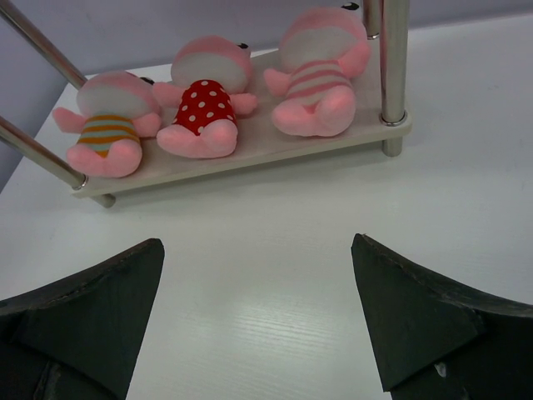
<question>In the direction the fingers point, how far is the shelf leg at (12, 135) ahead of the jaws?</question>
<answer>About 24.3 cm.</answer>
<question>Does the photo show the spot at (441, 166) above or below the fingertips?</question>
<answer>Above.</answer>
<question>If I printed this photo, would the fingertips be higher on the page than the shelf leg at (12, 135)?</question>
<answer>No.</answer>
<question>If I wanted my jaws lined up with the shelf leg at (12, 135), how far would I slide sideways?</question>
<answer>Left 31.1 cm.</answer>
